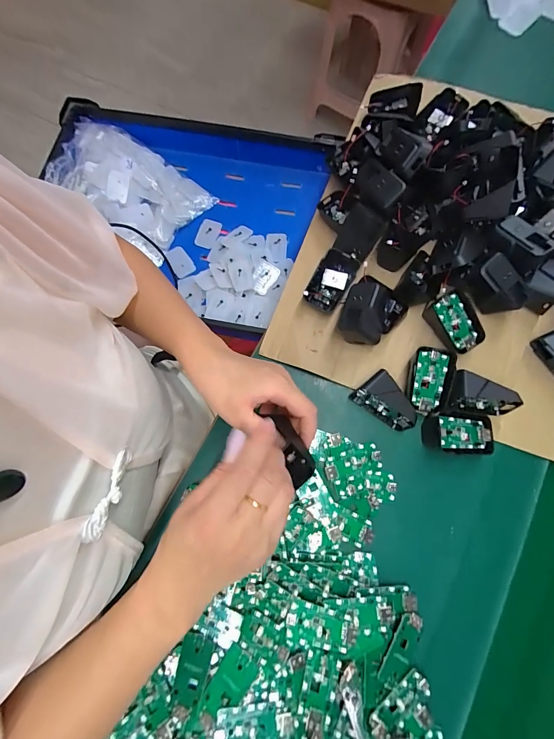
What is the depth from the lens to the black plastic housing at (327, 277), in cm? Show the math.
Edges: (346, 253), (315, 309)
True size across the view ~ 7.5 cm
Apparent size = sqrt((346 - 315)**2 + (309 - 253)**2) = 64 px
Focal length ~ 330 px
Distance = focal length * true size / apparent size = 330 * 7.5 / 64 = 38.7 cm
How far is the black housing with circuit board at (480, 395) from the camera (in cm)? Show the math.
Edges: (450, 386), (522, 405)
True size across the view ~ 8.1 cm
Apparent size = sqrt((522 - 450)**2 + (405 - 386)**2) = 74 px
Distance = focal length * true size / apparent size = 330 * 8.1 / 74 = 36.1 cm
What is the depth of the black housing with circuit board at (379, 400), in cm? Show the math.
Edges: (369, 378), (411, 428)
True size across the view ~ 7.2 cm
Apparent size = sqrt((411 - 369)**2 + (428 - 378)**2) = 65 px
Distance = focal length * true size / apparent size = 330 * 7.2 / 65 = 36.6 cm
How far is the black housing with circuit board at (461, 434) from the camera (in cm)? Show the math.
Edges: (420, 433), (493, 435)
True size across the view ~ 7.8 cm
Apparent size = sqrt((493 - 420)**2 + (435 - 433)**2) = 73 px
Distance = focal length * true size / apparent size = 330 * 7.8 / 73 = 35.3 cm
